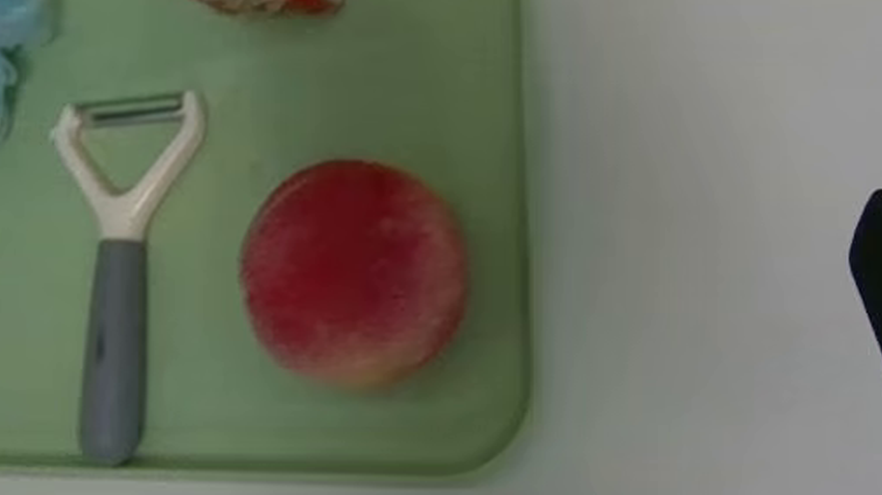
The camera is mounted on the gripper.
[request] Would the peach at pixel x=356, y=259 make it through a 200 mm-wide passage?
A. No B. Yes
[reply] B
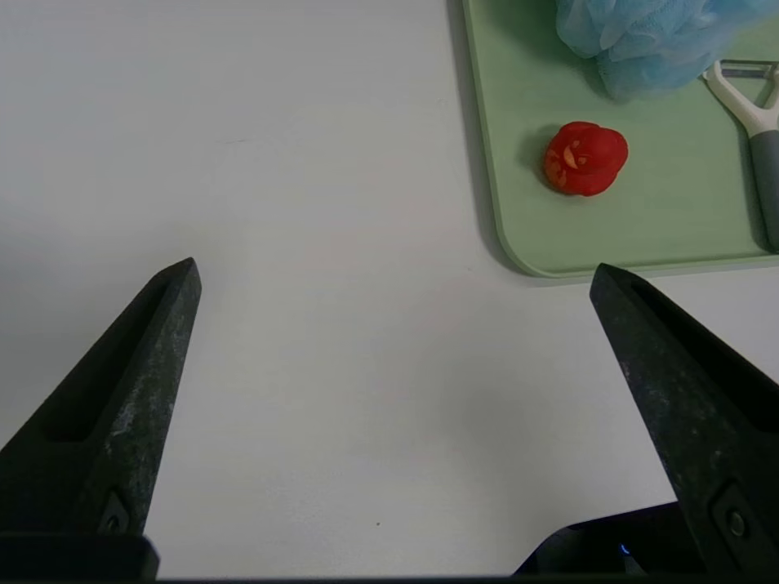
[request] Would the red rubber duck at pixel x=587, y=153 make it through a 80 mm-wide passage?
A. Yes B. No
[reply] A
